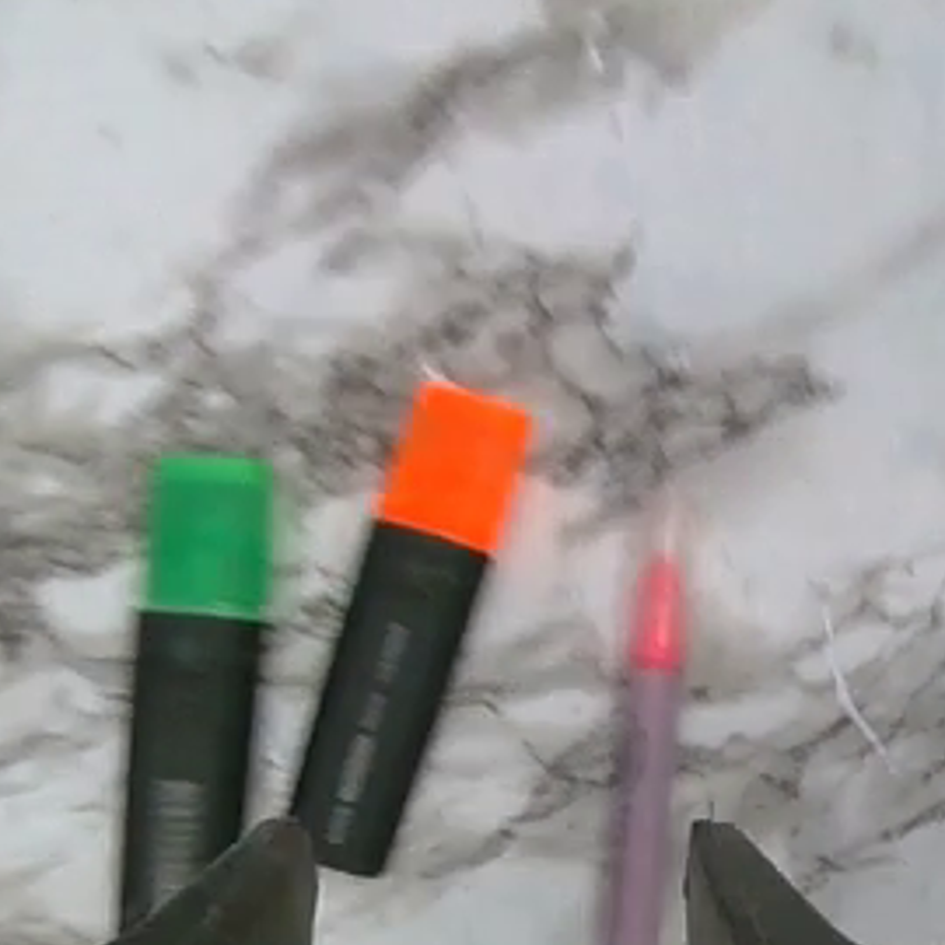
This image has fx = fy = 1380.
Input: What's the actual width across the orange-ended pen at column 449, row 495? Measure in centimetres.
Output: Approximately 2.5 cm.
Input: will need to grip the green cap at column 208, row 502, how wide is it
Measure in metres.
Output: Approximately 0.025 m.
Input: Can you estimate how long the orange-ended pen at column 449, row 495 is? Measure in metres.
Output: Approximately 0.104 m.
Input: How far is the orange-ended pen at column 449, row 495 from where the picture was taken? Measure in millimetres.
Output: Approximately 291 mm.
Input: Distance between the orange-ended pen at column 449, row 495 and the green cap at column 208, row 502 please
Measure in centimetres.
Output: Approximately 5.0 cm.
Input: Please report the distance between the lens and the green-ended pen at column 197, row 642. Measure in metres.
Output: Approximately 0.284 m.
